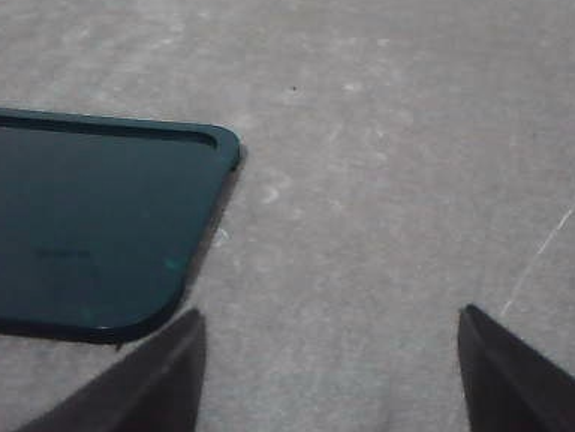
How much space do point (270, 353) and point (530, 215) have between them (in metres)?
0.161

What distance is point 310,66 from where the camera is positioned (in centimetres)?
48.7

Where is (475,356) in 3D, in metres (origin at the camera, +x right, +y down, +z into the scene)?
(0.030, 0.022, 0.108)

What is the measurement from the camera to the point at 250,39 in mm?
526

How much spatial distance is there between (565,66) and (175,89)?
0.288 m

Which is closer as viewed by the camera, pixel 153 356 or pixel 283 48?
pixel 153 356

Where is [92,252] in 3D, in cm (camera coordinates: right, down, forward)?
(-8.9, 1.6, 31.6)

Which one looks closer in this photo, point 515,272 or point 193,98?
point 515,272

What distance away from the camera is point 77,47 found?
50.7 cm

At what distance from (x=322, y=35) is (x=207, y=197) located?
0.242m

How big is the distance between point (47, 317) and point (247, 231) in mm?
99

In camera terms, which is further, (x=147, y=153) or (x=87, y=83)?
(x=87, y=83)

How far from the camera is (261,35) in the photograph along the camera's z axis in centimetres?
53.2

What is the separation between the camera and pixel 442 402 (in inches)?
9.99

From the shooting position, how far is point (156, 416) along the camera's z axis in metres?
0.099

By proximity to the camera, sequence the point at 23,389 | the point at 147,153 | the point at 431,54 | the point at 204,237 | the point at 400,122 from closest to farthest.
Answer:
the point at 23,389 < the point at 204,237 < the point at 147,153 < the point at 400,122 < the point at 431,54

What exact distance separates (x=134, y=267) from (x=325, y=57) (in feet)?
0.844

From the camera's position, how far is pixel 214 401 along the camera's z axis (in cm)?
25.6

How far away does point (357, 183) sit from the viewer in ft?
1.208

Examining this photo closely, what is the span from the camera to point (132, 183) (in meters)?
0.360

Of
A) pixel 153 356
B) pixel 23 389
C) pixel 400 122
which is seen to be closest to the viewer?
pixel 153 356

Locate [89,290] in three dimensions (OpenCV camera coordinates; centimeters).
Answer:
(-8.4, 3.1, 29.6)

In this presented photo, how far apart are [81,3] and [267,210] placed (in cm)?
33.6
